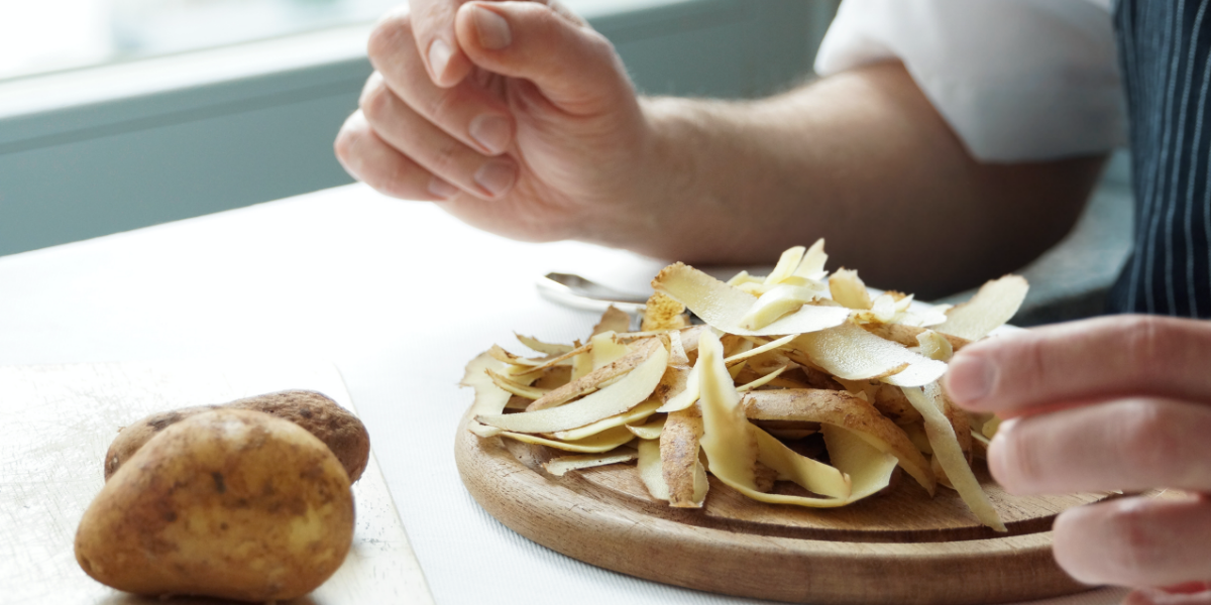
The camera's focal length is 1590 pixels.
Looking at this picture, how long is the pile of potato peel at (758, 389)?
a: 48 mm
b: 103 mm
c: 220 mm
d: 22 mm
c
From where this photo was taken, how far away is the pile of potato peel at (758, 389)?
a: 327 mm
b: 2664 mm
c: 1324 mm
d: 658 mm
d
